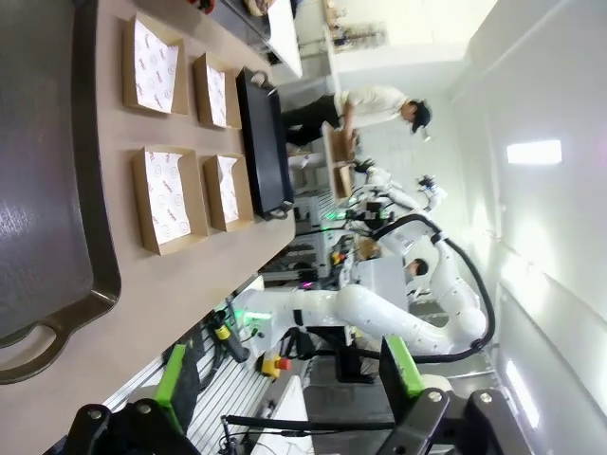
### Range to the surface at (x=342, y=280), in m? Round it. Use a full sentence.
The surface at (x=342, y=280) lies at roughly 2.59 meters from the camera.

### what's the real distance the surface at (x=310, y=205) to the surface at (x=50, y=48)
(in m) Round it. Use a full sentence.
The vector from the surface at (x=310, y=205) to the surface at (x=50, y=48) has a length of 2.27 meters.

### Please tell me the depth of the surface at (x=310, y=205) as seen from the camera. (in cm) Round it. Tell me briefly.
The surface at (x=310, y=205) sits 251 centimeters from the camera.

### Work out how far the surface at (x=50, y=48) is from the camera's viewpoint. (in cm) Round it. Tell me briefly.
The surface at (x=50, y=48) sits 27 centimeters from the camera.

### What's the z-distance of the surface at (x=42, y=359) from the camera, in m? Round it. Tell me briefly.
The surface at (x=42, y=359) sits 0.22 meters from the camera.

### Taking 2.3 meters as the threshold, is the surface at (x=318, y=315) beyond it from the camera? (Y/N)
N

